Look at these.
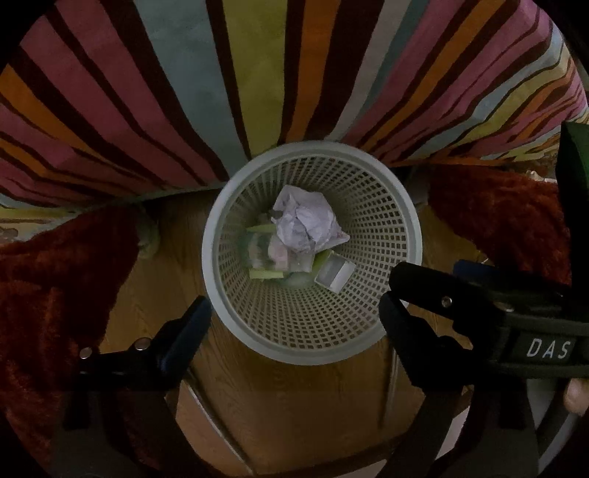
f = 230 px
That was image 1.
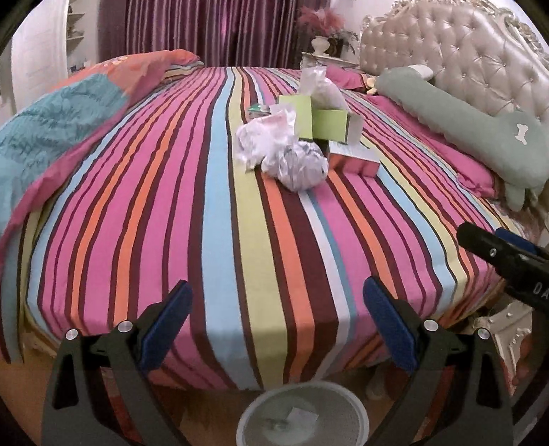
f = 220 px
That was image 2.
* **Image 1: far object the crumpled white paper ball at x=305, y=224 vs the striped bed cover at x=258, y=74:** the crumpled white paper ball
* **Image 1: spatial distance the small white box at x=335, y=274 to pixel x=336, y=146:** 215 mm
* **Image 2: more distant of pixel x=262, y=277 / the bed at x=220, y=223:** the bed at x=220, y=223
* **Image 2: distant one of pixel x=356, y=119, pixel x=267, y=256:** pixel x=356, y=119
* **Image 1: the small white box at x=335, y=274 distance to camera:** 367 mm
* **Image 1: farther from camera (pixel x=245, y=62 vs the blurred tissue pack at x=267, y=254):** the blurred tissue pack at x=267, y=254
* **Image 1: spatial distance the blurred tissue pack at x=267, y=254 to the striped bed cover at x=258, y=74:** 244 mm
